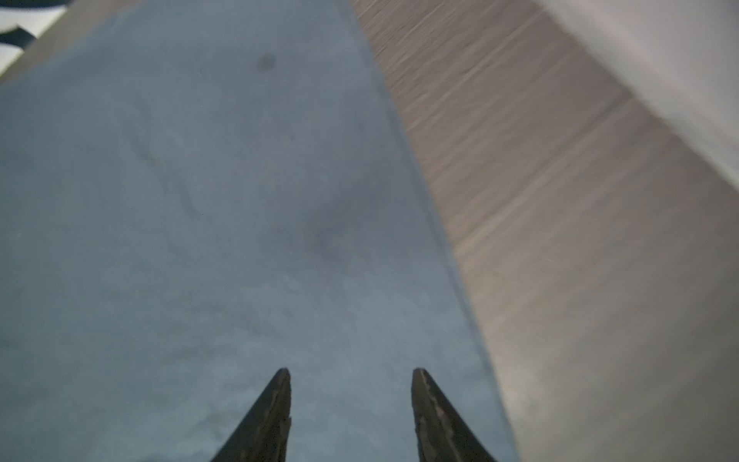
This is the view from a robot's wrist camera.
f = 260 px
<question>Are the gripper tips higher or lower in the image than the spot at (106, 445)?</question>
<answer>Higher.</answer>
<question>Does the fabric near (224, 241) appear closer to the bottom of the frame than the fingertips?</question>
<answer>No.</answer>
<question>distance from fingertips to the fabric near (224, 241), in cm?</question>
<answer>16.0 cm.</answer>
